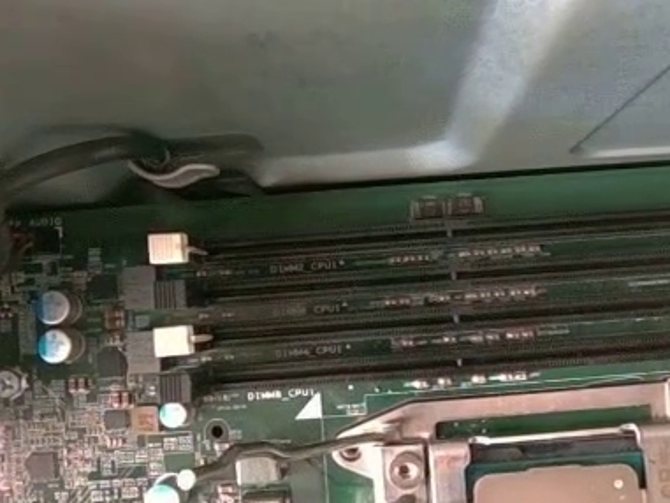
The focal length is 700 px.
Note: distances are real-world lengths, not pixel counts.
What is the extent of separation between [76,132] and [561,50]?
0.285 ft

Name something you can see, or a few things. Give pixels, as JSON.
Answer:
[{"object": "thin wire lever", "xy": [294, 452]}]

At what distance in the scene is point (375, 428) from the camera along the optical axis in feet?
0.536

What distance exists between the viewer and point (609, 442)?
15.8 centimetres

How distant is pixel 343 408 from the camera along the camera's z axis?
16.7cm

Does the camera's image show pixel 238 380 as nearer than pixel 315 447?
No

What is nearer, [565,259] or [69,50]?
[69,50]

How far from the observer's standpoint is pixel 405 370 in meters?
0.166

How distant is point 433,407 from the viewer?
16.4cm

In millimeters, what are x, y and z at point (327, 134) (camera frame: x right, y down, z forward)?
(-1, -24, 148)

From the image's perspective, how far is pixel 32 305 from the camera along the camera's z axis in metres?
0.175

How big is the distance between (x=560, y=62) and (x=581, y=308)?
82mm

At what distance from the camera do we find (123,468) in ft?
0.557

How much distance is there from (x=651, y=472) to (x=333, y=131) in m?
0.107

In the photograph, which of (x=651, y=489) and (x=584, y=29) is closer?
(x=584, y=29)

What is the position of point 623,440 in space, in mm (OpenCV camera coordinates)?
(68, 45, 157)

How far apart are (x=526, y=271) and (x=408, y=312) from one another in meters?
0.030

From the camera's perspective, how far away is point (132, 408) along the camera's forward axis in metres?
0.170
